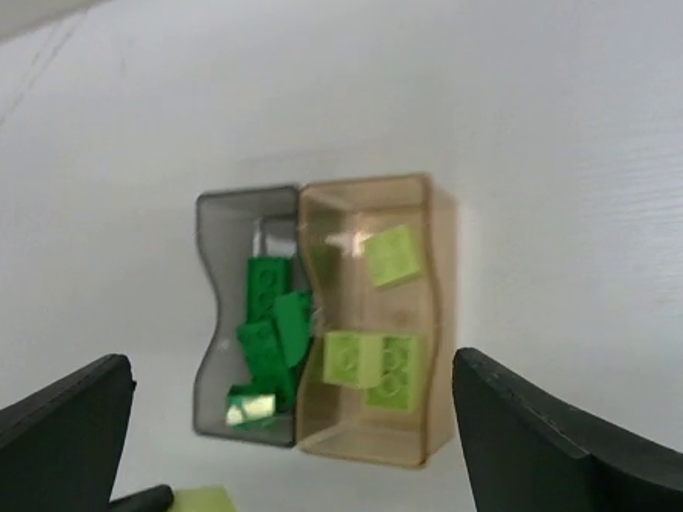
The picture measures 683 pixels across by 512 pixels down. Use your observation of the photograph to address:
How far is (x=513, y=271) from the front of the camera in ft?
1.214

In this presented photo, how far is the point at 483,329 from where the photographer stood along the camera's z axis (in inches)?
14.78

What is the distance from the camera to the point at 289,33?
457 mm

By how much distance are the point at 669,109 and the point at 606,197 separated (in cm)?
5.5

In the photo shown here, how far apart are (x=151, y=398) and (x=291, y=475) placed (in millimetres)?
144

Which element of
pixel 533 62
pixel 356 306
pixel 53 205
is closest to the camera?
pixel 533 62

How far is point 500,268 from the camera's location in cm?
37.4

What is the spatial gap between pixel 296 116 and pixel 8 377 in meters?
0.395

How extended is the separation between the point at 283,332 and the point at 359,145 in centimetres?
13.8

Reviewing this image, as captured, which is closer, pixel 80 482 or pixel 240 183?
pixel 80 482

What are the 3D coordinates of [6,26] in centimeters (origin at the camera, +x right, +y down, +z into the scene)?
(-33.6, -23.0, 60.0)

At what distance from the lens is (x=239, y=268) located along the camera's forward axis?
437 mm

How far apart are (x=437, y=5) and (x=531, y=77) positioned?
3.23 inches

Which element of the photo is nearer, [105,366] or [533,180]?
[105,366]

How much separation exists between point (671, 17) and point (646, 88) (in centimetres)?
3.9

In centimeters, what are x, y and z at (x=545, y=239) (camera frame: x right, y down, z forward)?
(11.9, -1.0, 36.3)

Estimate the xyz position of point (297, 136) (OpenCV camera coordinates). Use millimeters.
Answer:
(-32, -87, 447)

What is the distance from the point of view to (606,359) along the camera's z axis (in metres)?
0.343

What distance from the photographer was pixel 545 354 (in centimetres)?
35.8

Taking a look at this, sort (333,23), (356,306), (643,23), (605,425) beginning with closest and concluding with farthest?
(605,425)
(643,23)
(356,306)
(333,23)

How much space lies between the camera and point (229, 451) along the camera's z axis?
1.490 ft

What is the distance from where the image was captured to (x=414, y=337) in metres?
0.372

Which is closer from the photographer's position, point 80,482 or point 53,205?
point 80,482
